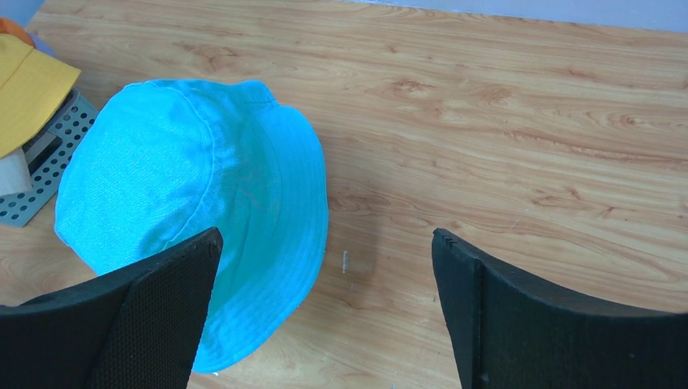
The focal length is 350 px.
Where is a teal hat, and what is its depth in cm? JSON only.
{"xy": [196, 158], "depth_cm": 21.7}
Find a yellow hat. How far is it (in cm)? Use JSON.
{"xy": [36, 79], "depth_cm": 40.5}
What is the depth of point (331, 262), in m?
0.41
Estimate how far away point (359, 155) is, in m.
0.46
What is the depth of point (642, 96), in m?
0.43
